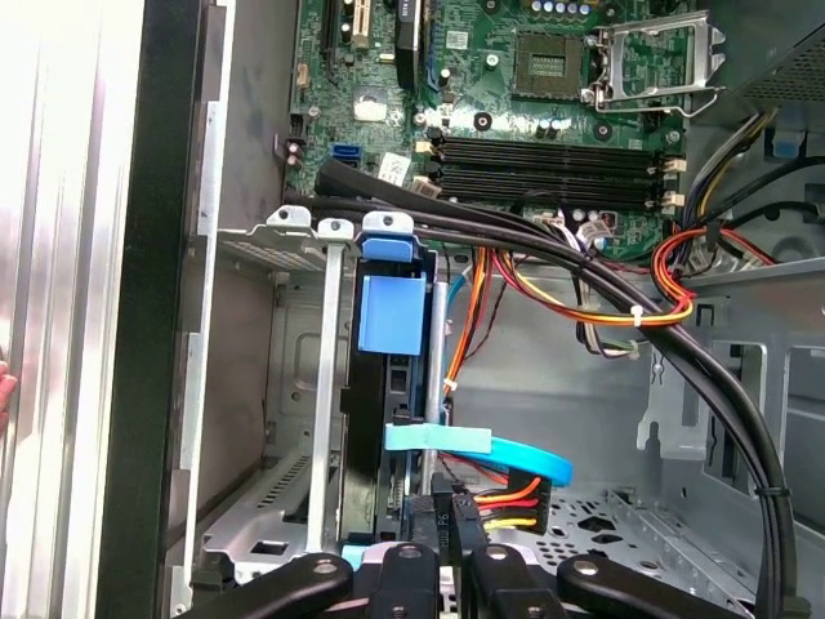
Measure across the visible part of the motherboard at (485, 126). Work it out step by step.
Physical size ≈ 24.4 cm
Opposite edges: (292, 123), (683, 130)
Size in the image = √((683 - 292)² + (130 - 123)²) = 391 px
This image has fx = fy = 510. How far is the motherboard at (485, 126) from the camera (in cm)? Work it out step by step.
Depth = focal length · physical size / size in the image = 510 · 24.4 / 391 = 31.8 cm
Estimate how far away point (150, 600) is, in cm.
15.9
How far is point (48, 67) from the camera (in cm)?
34.3
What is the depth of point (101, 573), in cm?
15.9
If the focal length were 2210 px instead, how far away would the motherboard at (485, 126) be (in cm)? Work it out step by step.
Depth = focal length · physical size / size in the image = 2210 · 24.4 / 391 = 137.9 cm
